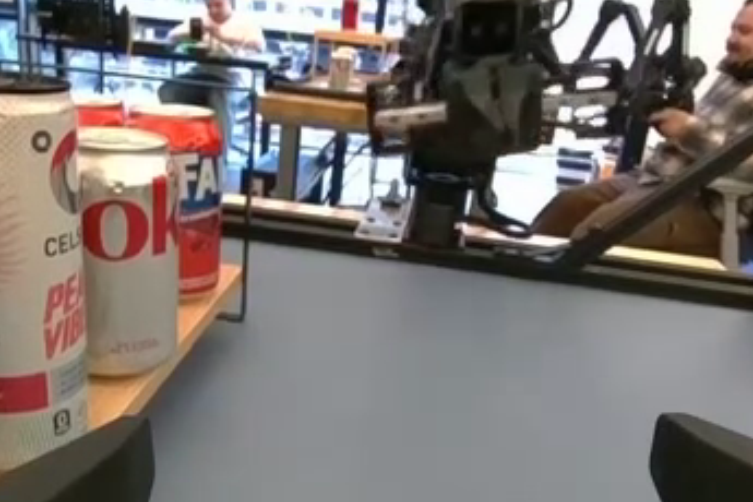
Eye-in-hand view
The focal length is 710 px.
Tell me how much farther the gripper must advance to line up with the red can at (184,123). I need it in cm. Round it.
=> 35
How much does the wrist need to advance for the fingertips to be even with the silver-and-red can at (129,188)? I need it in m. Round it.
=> 0.23
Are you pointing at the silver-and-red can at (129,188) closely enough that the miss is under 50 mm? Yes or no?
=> no
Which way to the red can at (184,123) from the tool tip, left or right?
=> left
